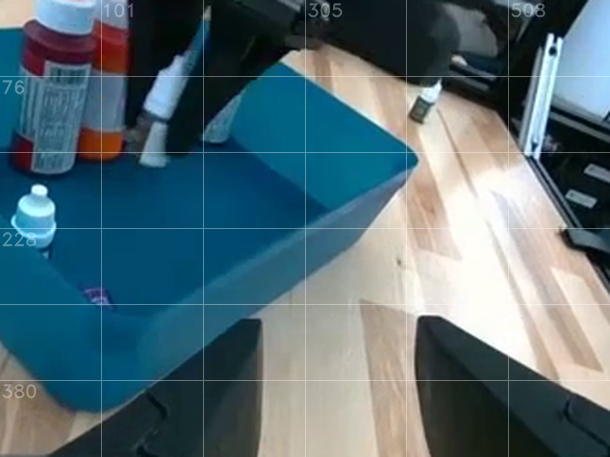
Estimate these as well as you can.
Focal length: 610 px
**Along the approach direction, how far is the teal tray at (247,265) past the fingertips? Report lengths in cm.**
The forward offset of the teal tray at (247,265) from the gripper's fingertips along the gripper's pointing direction is 13.0cm.

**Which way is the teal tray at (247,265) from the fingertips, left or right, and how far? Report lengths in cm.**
Measured sideways from the fingers, the position of the teal tray at (247,265) is 2.8cm left.

